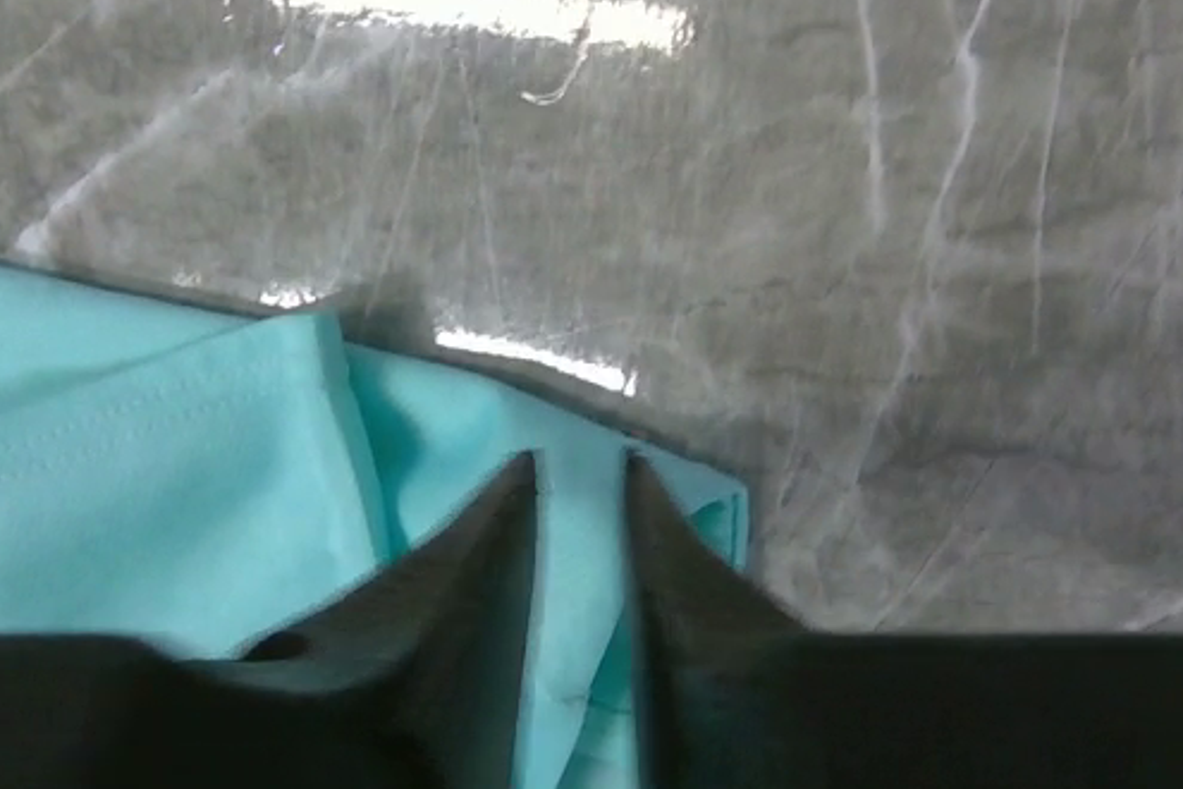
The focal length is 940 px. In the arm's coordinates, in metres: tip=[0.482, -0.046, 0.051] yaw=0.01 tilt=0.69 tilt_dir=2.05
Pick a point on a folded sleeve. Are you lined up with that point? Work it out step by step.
Folded sleeve: pixel (118, 486)
Spot straight below the gripper: (651, 407)
Gap right in the picture ≈ -0.116 m
Gap up in the picture ≈ -0.025 m
Picture right, in the arm's axes = (cos(yaw), sin(yaw)) = (cos(0.01), sin(0.01)) = (1.000, 0.010)
Picture up, in the arm's axes = (-sin(yaw), cos(yaw)) = (-0.010, 1.000)
Move = gap right * picture right + gap up * picture up = -0.116 * (1.000, 0.010) + (-0.025) * (-0.010, 1.000) = (-0.116, -0.026) m
New position = tip + move = (0.482, -0.046) + (-0.116, -0.026) = (0.366, -0.072) m
Length of the move = sqrt((-0.116)^2 + (-0.026)^2) = 0.119 m
Lined up (within 0.02 m)? 0.119 >= 0.02, so no
